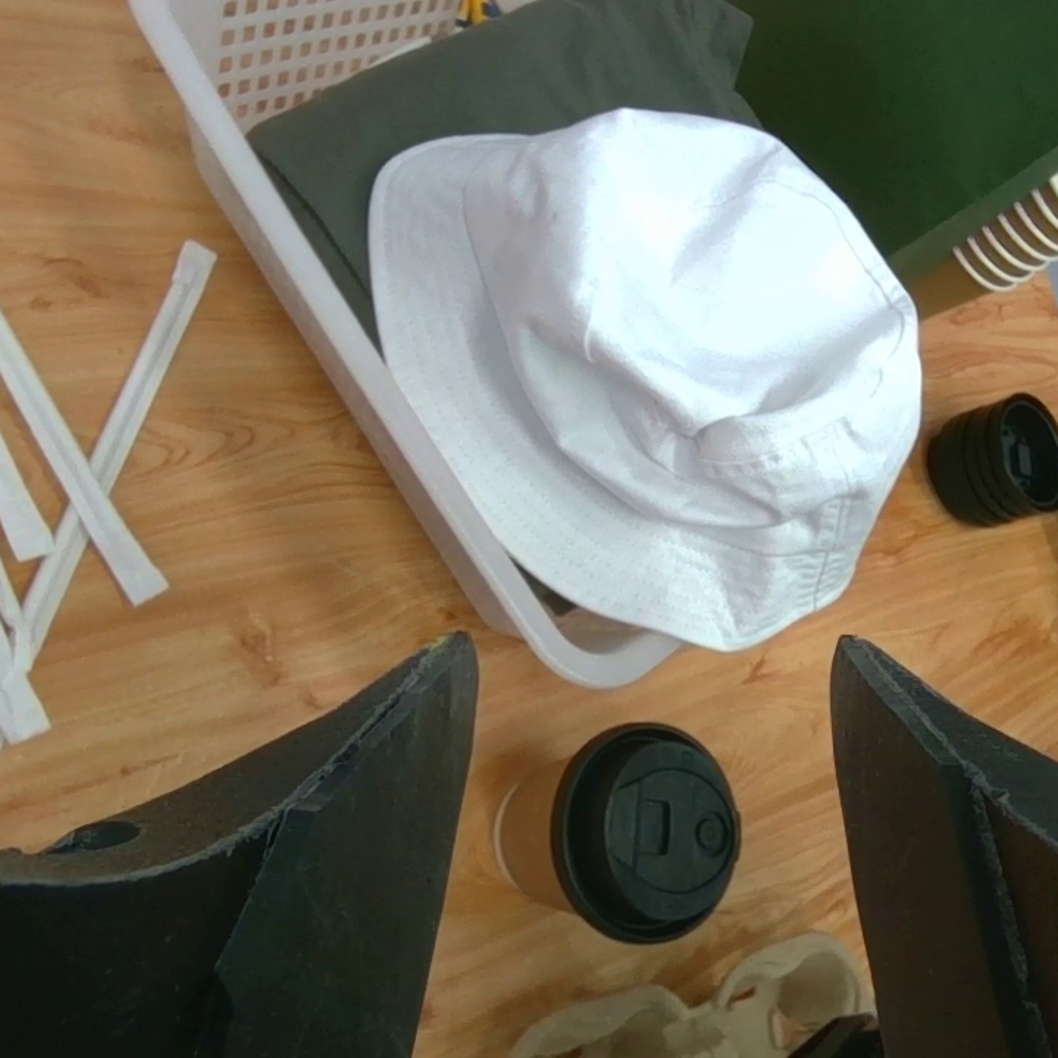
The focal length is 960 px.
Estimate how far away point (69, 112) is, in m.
0.429
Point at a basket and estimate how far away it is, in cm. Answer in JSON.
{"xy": [365, 376], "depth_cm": 36.4}
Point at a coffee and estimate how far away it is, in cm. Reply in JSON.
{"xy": [641, 835], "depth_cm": 38.2}
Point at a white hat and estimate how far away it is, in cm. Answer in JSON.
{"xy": [653, 353], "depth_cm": 34.6}
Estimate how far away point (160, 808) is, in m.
0.081
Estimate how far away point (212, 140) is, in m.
0.354
